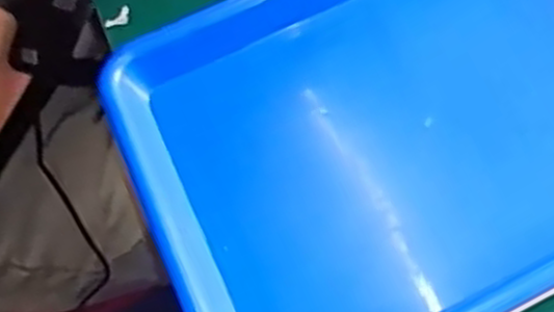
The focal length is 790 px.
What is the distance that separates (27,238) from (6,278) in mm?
41

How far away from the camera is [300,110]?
1.635 ft

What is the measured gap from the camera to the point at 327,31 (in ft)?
1.672

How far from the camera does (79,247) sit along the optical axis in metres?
0.711

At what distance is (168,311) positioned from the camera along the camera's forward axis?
34.88 inches

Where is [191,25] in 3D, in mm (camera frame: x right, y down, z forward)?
(-51, -81, 508)

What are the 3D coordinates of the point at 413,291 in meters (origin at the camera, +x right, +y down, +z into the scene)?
(0.074, 0.074, 0.429)

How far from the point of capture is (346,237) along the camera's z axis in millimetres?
467

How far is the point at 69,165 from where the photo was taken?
69.3 cm

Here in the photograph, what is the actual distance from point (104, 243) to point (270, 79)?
0.256 m

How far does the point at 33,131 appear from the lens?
2.305ft

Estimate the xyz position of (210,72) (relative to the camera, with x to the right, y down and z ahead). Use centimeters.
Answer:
(-4.1, -5.4, 51.9)

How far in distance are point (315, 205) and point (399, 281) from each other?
7.5cm

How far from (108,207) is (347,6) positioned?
0.938ft

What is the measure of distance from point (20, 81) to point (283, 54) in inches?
6.89

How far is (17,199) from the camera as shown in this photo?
27.50 inches

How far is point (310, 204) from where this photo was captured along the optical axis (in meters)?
0.484

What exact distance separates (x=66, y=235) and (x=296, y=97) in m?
0.299
